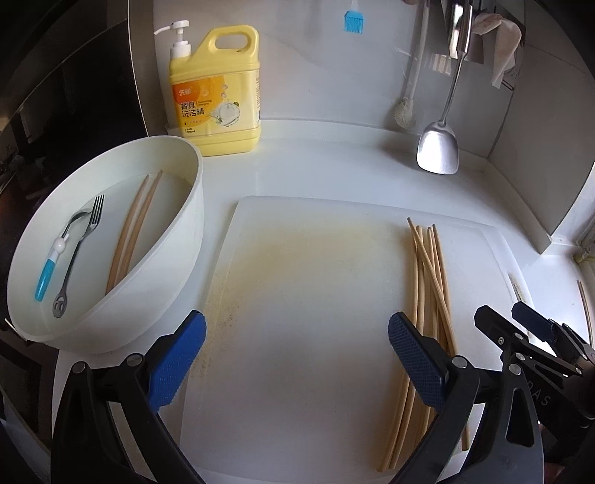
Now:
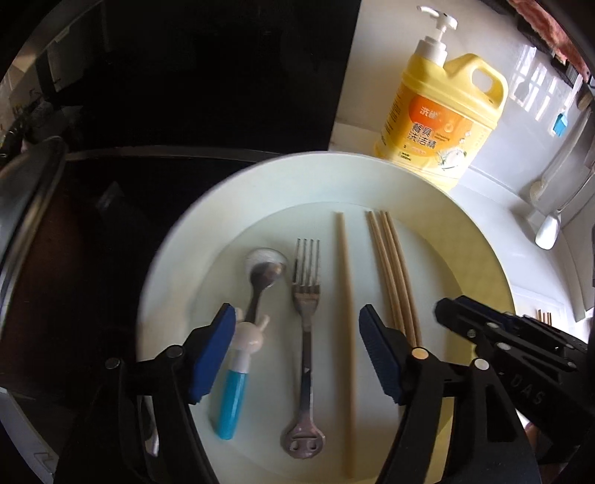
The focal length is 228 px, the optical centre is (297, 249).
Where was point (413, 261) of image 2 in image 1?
[162, 195]
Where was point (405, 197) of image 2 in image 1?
[161, 155]
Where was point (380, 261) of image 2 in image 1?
[136, 200]
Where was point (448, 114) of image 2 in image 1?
[198, 83]
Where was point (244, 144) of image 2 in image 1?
hidden
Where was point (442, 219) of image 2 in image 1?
[180, 156]
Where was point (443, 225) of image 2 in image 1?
[182, 160]
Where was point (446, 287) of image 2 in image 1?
hidden
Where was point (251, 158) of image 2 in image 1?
hidden
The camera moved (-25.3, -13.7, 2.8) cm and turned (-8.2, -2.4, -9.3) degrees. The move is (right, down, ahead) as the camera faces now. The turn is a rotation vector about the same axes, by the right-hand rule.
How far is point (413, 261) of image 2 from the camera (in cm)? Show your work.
In image 1: (162, 195)
Lens distortion: too large to triangulate
Depth by eye ≈ 20.2 cm
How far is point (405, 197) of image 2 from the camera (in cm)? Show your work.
In image 1: (161, 155)
Lens distortion: too large to triangulate
Depth by eye ≈ 20.3 cm
